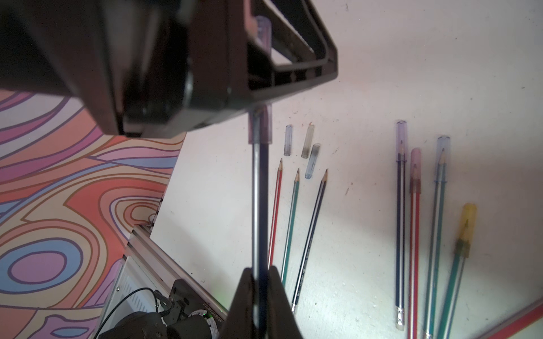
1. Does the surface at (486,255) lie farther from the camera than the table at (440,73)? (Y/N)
N
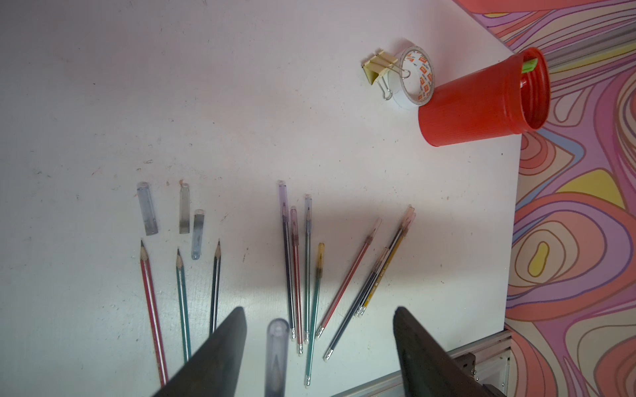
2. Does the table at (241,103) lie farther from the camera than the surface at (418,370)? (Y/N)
Y
